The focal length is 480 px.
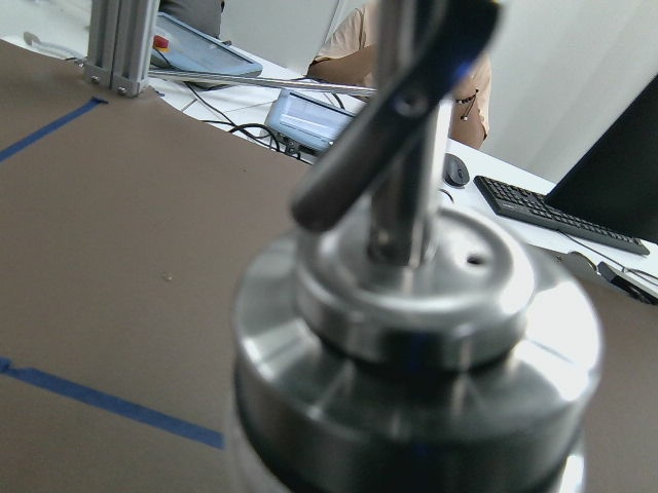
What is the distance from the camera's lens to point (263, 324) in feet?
0.378

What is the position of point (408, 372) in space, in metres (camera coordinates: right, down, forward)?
(0.017, 0.027, 0.102)

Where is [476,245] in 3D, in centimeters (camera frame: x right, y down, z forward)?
(3.7, 0.0, 12.0)

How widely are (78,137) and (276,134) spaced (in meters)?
0.423

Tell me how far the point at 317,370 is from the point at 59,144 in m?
0.455

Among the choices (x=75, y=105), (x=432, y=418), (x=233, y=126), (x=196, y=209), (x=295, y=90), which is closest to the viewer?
(x=432, y=418)

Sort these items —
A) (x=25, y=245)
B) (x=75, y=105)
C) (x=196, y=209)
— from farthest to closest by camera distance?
(x=75, y=105) > (x=196, y=209) > (x=25, y=245)

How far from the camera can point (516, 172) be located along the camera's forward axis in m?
1.241

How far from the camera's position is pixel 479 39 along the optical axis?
3.38 inches

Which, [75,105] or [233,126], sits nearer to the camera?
[75,105]

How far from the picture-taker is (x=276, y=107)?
92.2 cm

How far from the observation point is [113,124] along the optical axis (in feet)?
1.702

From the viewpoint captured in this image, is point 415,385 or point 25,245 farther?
point 25,245

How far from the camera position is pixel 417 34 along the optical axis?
86 millimetres

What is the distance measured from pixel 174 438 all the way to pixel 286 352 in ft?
0.691

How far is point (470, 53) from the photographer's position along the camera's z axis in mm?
87

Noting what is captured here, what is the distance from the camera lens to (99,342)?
31.1 centimetres

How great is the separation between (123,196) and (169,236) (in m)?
0.063

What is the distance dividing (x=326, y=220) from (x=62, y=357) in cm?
26.5

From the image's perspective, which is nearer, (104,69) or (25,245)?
(25,245)

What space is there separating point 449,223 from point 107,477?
234mm

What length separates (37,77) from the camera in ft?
1.766

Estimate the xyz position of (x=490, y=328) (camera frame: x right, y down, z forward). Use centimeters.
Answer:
(3.5, 1.8, 10.2)
